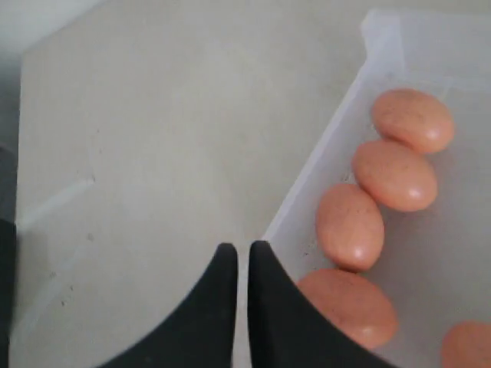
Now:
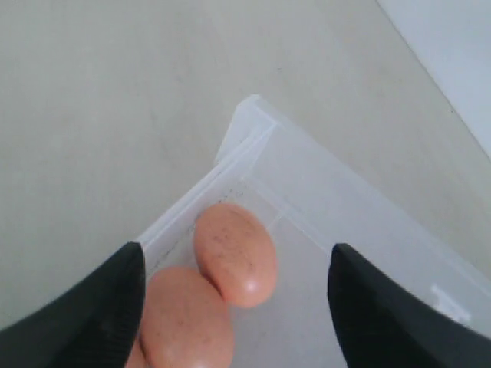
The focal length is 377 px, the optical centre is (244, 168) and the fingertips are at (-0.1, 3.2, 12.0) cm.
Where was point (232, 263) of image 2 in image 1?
[404, 122]
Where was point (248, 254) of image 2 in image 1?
[414, 111]
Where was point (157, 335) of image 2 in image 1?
[369, 177]
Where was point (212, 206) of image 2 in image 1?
[378, 97]
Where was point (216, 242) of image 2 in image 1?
[387, 115]
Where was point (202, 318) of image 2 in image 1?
[396, 159]
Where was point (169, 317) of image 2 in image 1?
[373, 165]
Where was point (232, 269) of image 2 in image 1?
[407, 126]
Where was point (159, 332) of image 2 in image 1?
[370, 175]
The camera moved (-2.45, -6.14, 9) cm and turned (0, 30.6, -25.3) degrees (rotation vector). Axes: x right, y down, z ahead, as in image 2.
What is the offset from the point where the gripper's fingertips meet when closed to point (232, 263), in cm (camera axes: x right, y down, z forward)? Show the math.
Same point in image 1: (404, 122)
Lens distortion: small
With the camera's turn undone = (404, 122) rotated by (0, -30.6, 25.3) degrees = (204, 150)
Shift in y = 150 - 263 = -113 px
Pixels from centre = 150 - 168 = -18 px
Depth = (focal length * move down - pixels from centre * move ahead) / shift = (377 * (-6.14) - (-18) * 9) / (-113) = (-2314.78 - (-162)) / (-113) = -2152.78 / (-113) = 19.1 cm
Right of the camera = (x - centre x) * depth / focal length = (232 - 244) * 19.1 / 377 = -0.6 cm
Down from the camera = (y - centre y) * depth / focal length = (263 - 168) * 19.1 / 377 = 4.8 cm
Offset = (right, down, depth) - fingertips = (-0.6, 4.8, 19.1) - (-0.1, 3.2, 12.0) = (-0.5, 1.6, 7.1) cm
Between the fingers? no
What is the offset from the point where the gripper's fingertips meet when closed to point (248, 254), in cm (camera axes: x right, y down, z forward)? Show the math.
Same point in image 1: (414, 111)
Lens distortion: small
With the camera's turn undone = (414, 111) rotated by (0, -30.6, 25.3) degrees = (215, 145)
Shift in y = 145 - 254 = -109 px
Pixels from centre = 145 - 168 = -23 px
Depth = (focal length * move down - pixels from centre * move ahead) / shift = (377 * (-6.14) - (-23) * 9) / (-109) = (-2314.78 - (-207)) / (-109) = -2107.78 / (-109) = 19.3 cm
Right of the camera = (x - centre x) * depth / focal length = (248 - 244) * 19.3 / 377 = 0.2 cm
Down from the camera = (y - centre y) * depth / focal length = (254 - 168) * 19.3 / 377 = 4.4 cm
Offset = (right, down, depth) - fingertips = (0.2, 4.4, 19.3) - (-0.1, 3.2, 12.0) = (0.3, 1.2, 7.3) cm
Between the fingers? no
